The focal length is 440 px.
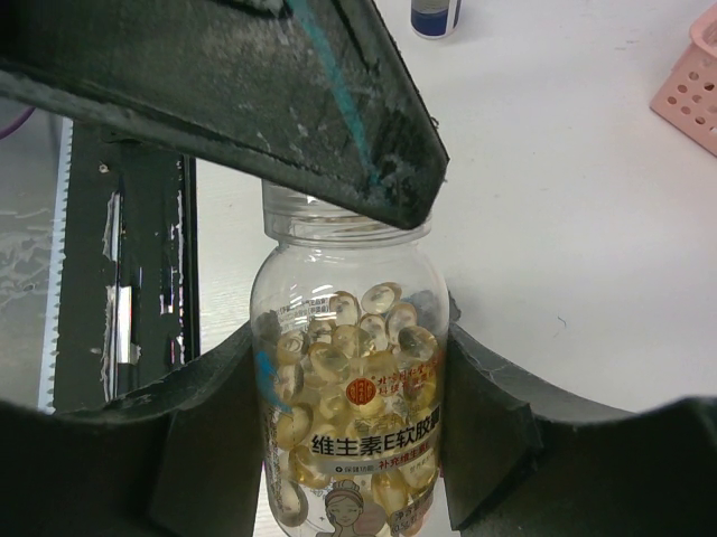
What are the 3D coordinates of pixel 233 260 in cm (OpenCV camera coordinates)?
(-11.4, -0.9, 39.8)

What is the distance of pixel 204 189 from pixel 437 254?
0.232m

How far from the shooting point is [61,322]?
0.386m

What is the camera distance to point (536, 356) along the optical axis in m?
0.352

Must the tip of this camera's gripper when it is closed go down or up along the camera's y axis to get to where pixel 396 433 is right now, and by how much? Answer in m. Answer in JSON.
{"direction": "down", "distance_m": 0.019}

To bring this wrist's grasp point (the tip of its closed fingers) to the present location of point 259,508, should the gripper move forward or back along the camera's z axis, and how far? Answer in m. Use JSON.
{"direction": "forward", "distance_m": 0.181}

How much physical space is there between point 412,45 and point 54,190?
0.396m

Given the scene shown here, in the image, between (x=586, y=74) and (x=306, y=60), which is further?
(x=586, y=74)

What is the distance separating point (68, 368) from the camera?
1.220 feet

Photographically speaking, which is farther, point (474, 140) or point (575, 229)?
point (474, 140)

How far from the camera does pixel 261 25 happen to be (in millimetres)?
62

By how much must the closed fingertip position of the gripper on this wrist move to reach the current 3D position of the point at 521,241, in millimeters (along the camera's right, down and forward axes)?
(145, -42, 235)

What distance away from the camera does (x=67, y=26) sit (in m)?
0.062

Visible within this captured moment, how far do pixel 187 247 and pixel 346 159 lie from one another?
0.374 meters

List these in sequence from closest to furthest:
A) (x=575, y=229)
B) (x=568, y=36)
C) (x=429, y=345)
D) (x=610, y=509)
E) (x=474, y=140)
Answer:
(x=610, y=509) → (x=429, y=345) → (x=575, y=229) → (x=474, y=140) → (x=568, y=36)

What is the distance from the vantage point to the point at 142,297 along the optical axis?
0.391m

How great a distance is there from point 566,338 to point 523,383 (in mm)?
304

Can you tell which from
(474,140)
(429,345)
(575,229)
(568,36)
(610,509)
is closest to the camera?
(610,509)

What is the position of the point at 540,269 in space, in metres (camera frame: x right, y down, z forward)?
(0.157, -0.001, 0.375)

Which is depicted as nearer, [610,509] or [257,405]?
[610,509]

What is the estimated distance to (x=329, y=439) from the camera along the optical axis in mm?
95

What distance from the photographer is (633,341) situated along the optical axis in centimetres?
35.1

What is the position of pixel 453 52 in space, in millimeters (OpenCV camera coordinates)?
(99, -228, 455)

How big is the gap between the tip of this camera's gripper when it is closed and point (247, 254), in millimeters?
270

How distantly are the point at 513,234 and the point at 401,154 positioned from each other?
1.139ft

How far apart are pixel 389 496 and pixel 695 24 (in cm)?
43.8

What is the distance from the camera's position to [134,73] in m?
0.064
